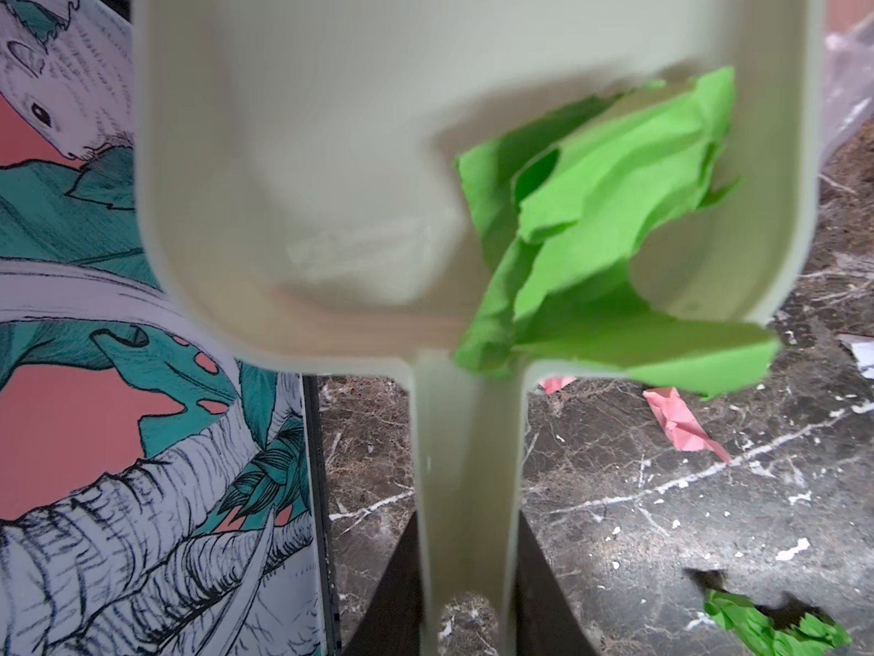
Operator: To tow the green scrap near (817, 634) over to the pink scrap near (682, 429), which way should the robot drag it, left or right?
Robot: Left
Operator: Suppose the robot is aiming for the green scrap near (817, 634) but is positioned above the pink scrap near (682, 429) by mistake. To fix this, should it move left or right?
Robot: Right
